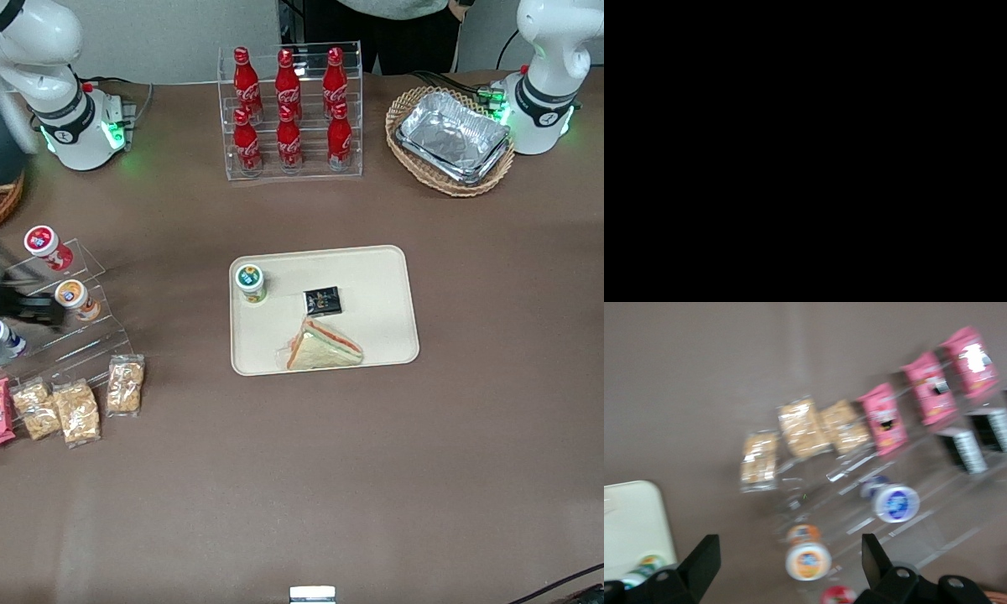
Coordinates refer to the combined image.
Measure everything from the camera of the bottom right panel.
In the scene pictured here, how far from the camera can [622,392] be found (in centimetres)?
45.7

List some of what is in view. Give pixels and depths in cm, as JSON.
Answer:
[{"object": "gum", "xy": [643, 569], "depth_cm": 45.7}]

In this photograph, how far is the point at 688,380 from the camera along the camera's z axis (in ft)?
1.525

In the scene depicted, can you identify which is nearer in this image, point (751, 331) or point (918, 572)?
point (751, 331)

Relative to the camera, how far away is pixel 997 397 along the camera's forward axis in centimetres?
51.9

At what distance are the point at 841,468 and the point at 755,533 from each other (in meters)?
0.228

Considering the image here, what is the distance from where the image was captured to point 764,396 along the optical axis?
1.579 feet

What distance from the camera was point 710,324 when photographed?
0.457m

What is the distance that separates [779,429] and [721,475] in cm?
15.1

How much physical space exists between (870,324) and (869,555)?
0.487 meters

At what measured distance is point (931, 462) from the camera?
53.0cm

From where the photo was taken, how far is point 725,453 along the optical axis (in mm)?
487

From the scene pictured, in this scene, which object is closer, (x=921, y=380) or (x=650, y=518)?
(x=921, y=380)

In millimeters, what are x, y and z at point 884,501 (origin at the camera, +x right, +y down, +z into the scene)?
(110, 69, 350)

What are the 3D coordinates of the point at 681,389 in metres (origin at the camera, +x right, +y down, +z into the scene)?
(-0.246, -0.124, 0.465)

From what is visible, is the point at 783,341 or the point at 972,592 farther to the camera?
the point at 783,341

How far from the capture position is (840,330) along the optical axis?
1.572ft

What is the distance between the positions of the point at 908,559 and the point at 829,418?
37.6 centimetres
